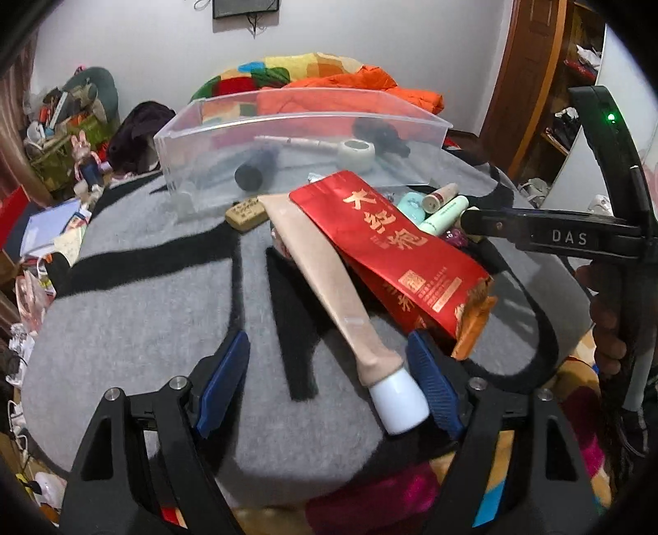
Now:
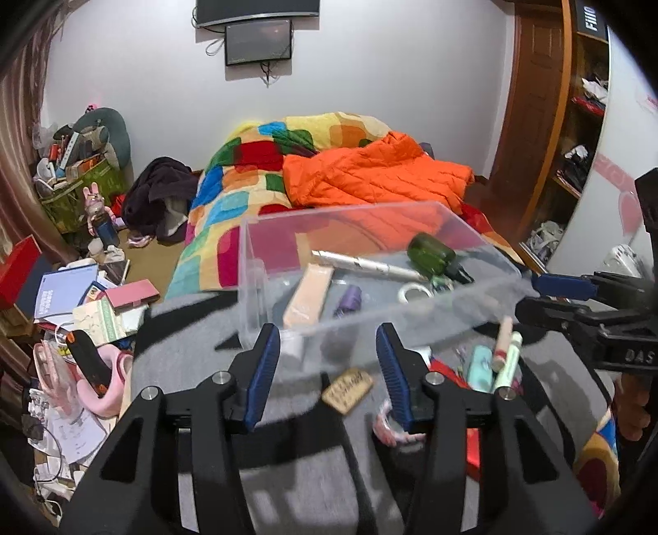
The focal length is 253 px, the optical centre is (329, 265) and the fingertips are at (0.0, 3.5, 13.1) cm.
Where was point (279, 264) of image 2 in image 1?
[213, 143]
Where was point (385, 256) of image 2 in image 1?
[327, 139]
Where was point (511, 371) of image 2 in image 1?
[448, 214]
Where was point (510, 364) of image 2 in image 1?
[447, 209]
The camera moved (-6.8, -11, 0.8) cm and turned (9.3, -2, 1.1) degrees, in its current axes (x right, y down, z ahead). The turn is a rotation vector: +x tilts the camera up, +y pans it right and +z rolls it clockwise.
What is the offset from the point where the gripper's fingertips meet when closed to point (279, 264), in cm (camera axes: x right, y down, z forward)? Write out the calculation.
Match in image 1: (213, 143)
Lens distortion: too large to triangulate
Estimated depth: about 30.5 cm
Right of the camera = (x - centre x) * depth / focal length = (279 - 329) * 30.5 / 253 = -6.0 cm
Down from the camera = (y - centre y) * depth / focal length = (264 - 265) * 30.5 / 253 = -0.1 cm
Offset = (right, down, depth) - fingertips = (-6.0, -0.1, 30.5) - (0.0, 3.5, 13.1) = (-6.0, -3.6, 17.4) cm
Between the fingers? no
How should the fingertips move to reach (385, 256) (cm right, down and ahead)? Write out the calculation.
Match in image 1: (327, 139)
Lens distortion: too large to triangulate
Estimated depth: about 33.2 cm
Right of the camera: about 7.6 cm
Down from the camera: about -1.2 cm
Offset = (right, down, depth) - fingertips = (7.6, -1.2, 33.2) - (0.0, 3.5, 13.1) = (7.6, -4.7, 20.1) cm
Between the fingers? no
